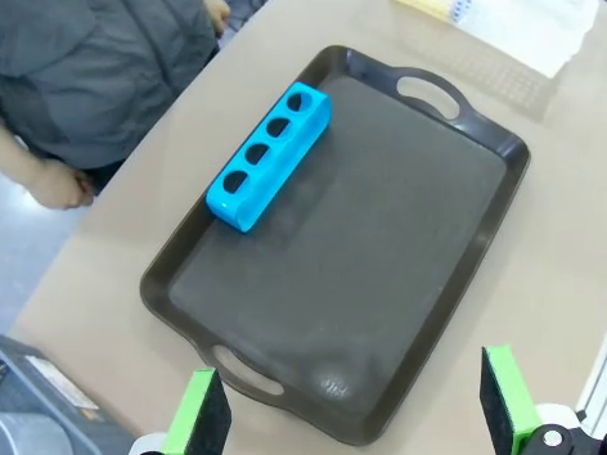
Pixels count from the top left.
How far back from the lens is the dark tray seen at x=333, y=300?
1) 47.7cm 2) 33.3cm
1)
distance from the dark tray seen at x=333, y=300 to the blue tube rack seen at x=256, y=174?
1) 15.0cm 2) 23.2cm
1)
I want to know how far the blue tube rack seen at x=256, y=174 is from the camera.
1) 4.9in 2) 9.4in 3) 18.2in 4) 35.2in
3)
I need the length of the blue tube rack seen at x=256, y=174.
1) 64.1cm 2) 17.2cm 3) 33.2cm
2)
